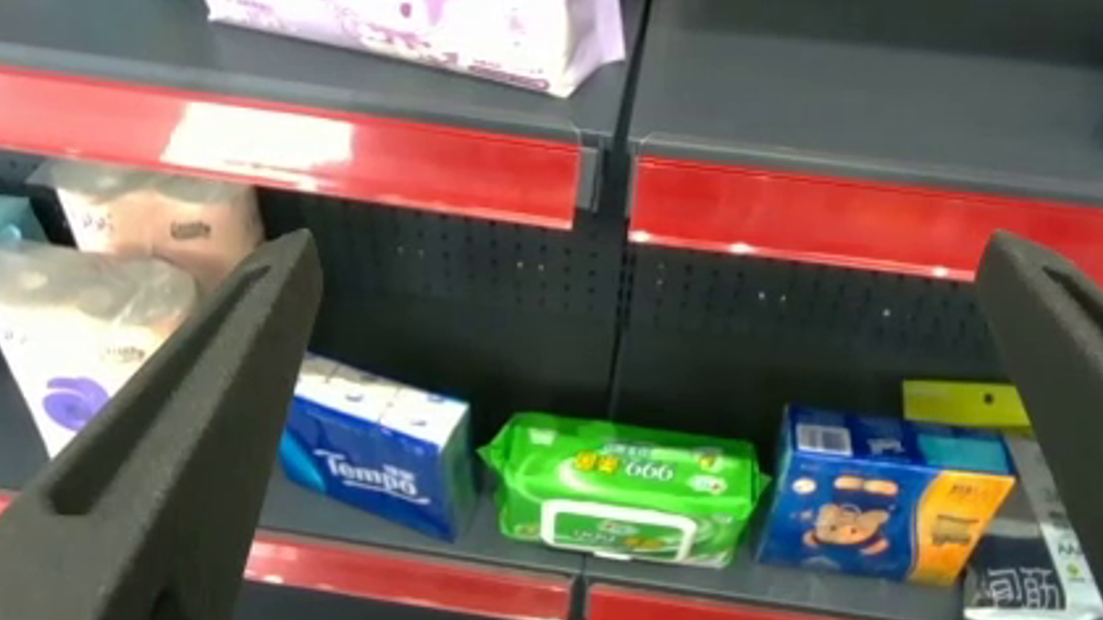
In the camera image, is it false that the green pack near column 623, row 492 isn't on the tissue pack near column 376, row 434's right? yes
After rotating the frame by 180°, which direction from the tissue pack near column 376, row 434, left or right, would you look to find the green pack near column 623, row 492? left
